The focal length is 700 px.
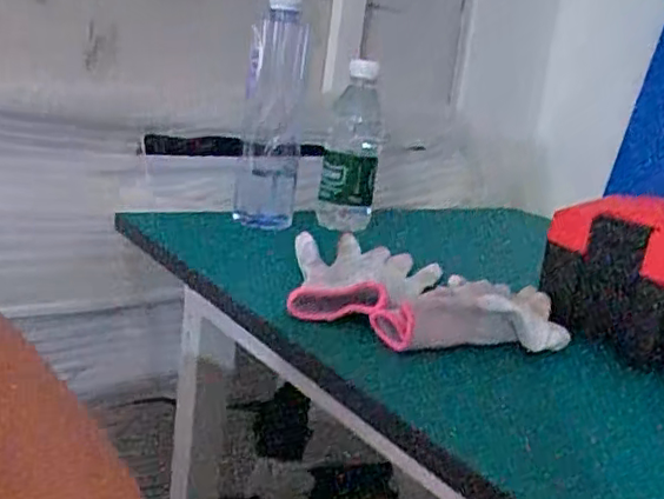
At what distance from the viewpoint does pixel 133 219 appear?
2.322 feet

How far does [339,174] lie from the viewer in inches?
29.29

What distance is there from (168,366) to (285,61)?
1.224 ft

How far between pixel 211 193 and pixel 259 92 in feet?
0.40

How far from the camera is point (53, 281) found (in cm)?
70.1

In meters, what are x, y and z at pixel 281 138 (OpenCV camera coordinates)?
(-0.056, -0.125, 0.784)

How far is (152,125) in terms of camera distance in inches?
28.45

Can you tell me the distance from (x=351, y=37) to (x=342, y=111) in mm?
337

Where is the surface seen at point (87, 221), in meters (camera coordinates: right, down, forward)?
(-0.242, -0.027, 0.692)

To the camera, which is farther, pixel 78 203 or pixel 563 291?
pixel 78 203

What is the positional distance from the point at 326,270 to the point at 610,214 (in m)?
0.21

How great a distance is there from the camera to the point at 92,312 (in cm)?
73.7

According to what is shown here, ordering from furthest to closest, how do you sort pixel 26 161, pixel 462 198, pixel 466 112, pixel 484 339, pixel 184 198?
pixel 466 112, pixel 462 198, pixel 184 198, pixel 26 161, pixel 484 339

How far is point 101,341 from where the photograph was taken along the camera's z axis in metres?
0.77

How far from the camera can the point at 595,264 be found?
1.570ft

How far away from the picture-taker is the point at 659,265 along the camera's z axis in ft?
1.44

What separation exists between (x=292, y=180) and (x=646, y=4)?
0.88 metres

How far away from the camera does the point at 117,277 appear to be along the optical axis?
2.369 ft

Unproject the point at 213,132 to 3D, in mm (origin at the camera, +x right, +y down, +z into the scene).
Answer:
(-128, -126, 753)

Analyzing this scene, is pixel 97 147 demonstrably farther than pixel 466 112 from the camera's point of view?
No

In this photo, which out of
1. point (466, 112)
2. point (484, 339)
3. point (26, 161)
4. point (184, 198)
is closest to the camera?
point (484, 339)

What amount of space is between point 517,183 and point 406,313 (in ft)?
2.85

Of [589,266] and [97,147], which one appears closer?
[589,266]
